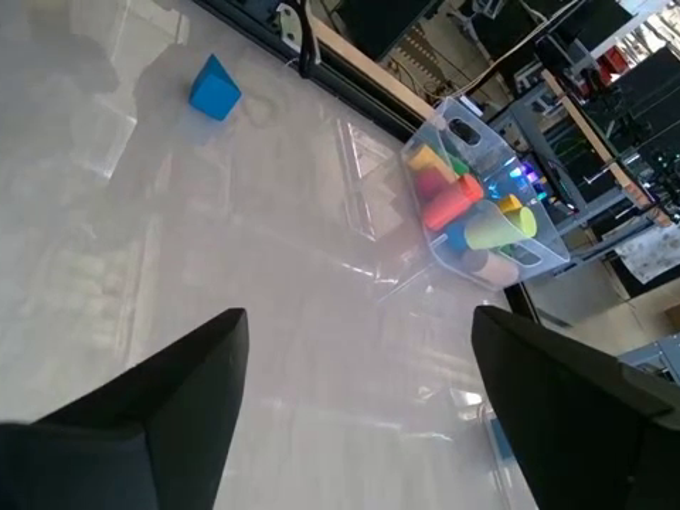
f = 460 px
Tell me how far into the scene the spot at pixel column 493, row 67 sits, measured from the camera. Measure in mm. 3731 millimetres
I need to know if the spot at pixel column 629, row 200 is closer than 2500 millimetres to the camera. no
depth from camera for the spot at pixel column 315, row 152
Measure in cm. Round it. 42 centimetres
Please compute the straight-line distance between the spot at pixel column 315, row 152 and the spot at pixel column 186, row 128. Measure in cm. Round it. 14 centimetres
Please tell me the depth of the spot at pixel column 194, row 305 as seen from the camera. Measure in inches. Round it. 10 inches
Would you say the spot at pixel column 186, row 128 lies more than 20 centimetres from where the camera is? yes
